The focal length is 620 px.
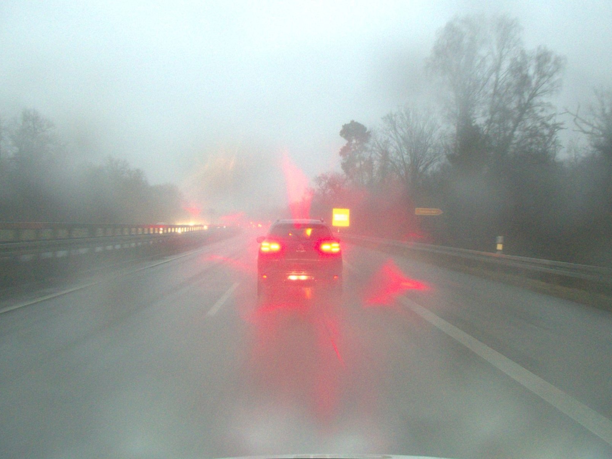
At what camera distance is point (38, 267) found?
51.9ft

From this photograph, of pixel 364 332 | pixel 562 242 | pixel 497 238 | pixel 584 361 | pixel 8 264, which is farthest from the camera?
pixel 562 242

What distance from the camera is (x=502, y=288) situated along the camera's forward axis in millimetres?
19631

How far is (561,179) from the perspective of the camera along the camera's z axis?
26601 mm

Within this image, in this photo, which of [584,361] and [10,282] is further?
[10,282]

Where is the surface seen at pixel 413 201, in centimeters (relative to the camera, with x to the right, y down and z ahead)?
(602, -148, 3469)

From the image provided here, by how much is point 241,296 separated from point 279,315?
2.68 ft

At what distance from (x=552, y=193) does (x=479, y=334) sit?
1973 cm

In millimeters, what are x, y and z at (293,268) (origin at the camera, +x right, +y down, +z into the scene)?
(-236, 714, 11776)

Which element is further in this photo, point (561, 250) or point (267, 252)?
point (561, 250)

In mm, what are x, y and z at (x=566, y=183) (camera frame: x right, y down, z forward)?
(11189, -1868, 26433)

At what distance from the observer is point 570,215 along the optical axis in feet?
86.0

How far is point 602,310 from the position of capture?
1158 cm

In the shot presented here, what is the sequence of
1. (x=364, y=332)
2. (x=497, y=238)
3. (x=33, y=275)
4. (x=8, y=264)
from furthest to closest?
(x=497, y=238), (x=8, y=264), (x=33, y=275), (x=364, y=332)

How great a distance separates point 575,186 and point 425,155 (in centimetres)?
979

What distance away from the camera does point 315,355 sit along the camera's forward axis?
11.6m

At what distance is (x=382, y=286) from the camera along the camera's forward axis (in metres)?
12.0

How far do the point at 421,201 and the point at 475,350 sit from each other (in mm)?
27188

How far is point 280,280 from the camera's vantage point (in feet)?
38.8

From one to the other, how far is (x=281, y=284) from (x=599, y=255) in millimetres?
13186

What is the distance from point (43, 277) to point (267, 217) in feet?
21.4

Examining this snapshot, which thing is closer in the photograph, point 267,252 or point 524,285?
point 267,252

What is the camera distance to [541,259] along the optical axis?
79.7ft
